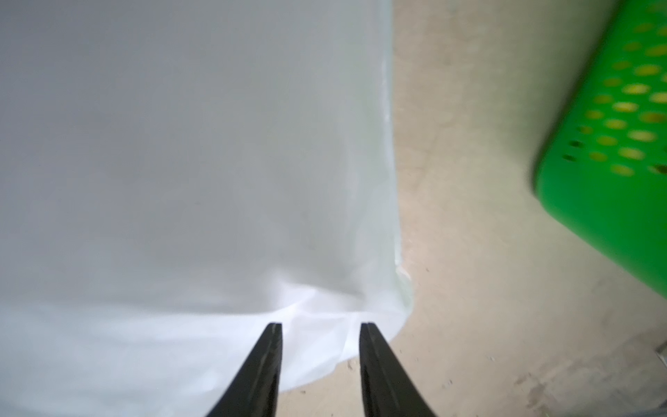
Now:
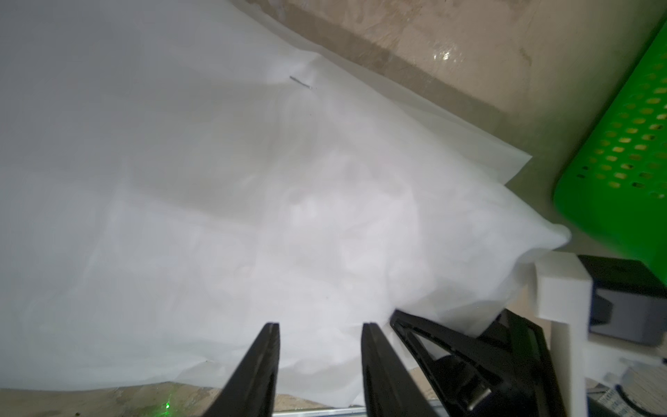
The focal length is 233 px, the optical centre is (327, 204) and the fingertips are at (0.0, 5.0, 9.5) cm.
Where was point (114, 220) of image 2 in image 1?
out of view
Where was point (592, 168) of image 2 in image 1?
[586, 143]
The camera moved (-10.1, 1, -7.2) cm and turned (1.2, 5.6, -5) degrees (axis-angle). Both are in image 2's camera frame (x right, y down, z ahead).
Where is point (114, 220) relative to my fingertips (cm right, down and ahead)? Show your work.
Match in image 1: out of view, so can't triangulate
Depth by eye ≈ 14.5 cm
Right of the camera = (x − centre x) × depth ÷ focal length = (114 − 327) × 14.5 ÷ 233 = -13.3 cm
Down from the camera = (y − centre y) × depth ÷ focal length = (220 − 204) × 14.5 ÷ 233 = 1.0 cm
Offset = (right, down, depth) − fingertips = (-13.3, 1.0, 14.5) − (0.0, 5.0, 9.5) = (-13.3, -4.0, 5.0) cm
Between the fingers? no
